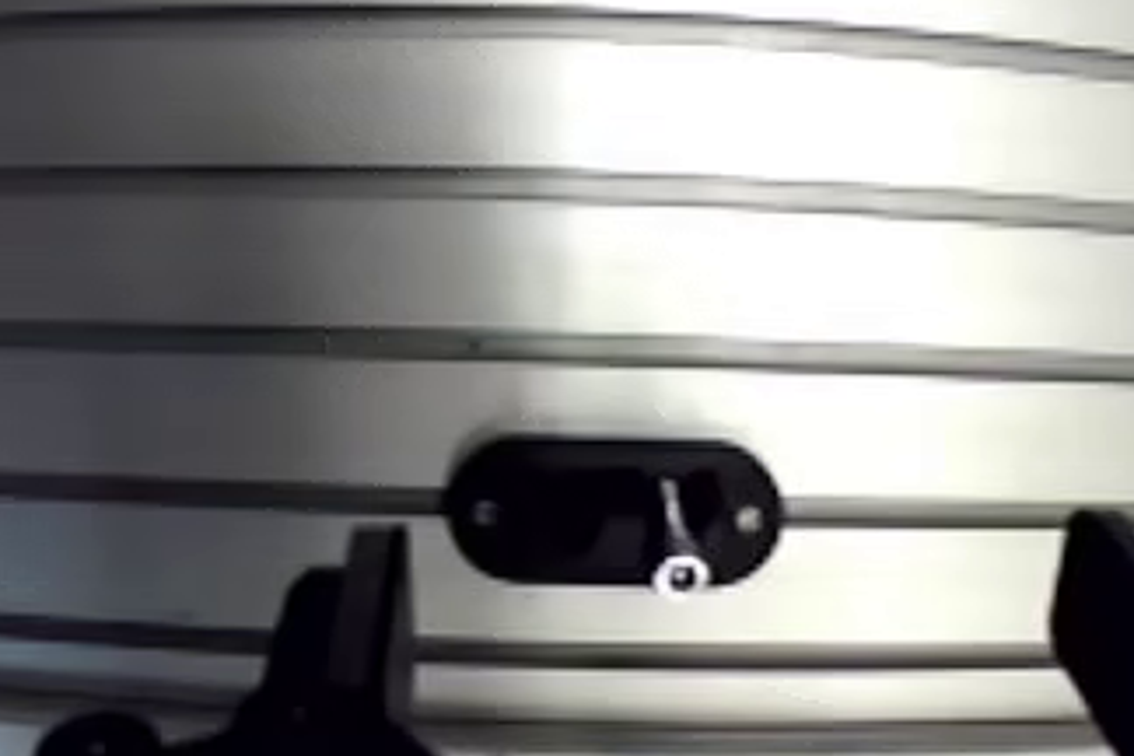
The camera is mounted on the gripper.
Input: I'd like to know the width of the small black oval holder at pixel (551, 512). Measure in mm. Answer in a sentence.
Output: The small black oval holder at pixel (551, 512) measures 45 mm across.
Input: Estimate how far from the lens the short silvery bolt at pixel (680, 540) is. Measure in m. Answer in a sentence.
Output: The short silvery bolt at pixel (680, 540) is at a depth of 0.379 m.
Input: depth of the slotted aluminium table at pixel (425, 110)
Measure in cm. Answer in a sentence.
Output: From the lens, the slotted aluminium table at pixel (425, 110) is about 40.2 cm away.
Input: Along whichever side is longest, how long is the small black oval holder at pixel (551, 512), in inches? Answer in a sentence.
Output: In real life, the small black oval holder at pixel (551, 512) is about 4.2 in long.
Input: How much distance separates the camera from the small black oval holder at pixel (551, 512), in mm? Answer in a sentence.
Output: The small black oval holder at pixel (551, 512) sits 410 mm from the camera.
